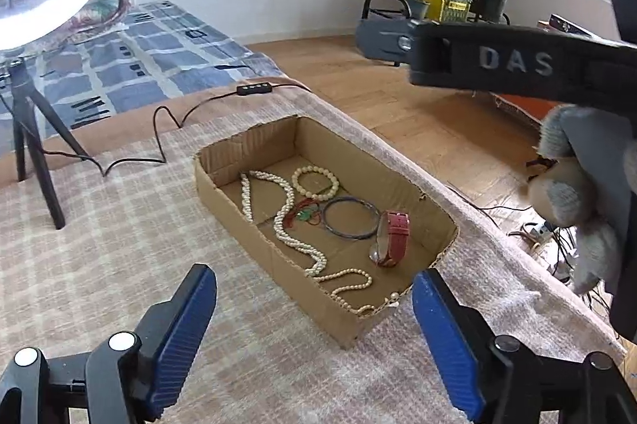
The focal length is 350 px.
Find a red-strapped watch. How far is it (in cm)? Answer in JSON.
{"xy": [390, 242], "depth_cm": 32.2}
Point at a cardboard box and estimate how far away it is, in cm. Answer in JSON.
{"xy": [279, 147], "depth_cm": 46.8}
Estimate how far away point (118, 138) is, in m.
0.483
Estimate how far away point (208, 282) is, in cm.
11.2
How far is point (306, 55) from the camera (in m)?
1.761
